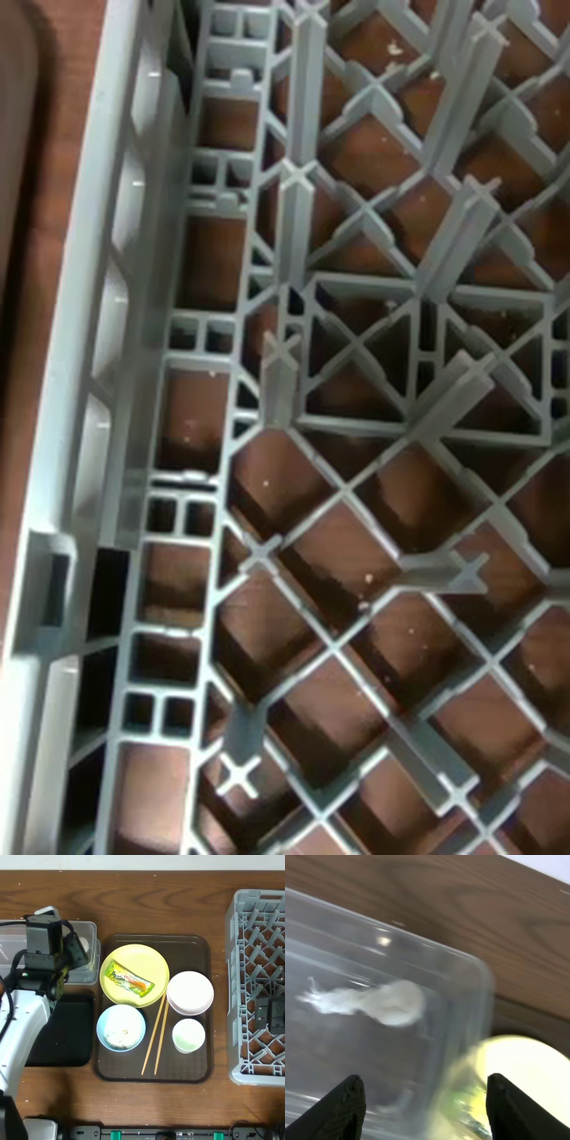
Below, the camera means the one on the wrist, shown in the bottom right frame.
Relative to the gripper, the crumpled white scrap at pixel (380,1002) is on the left.
The forward offset of the crumpled white scrap at pixel (380,1002) from the gripper's fingertips along the gripper's axis is 6.1in.
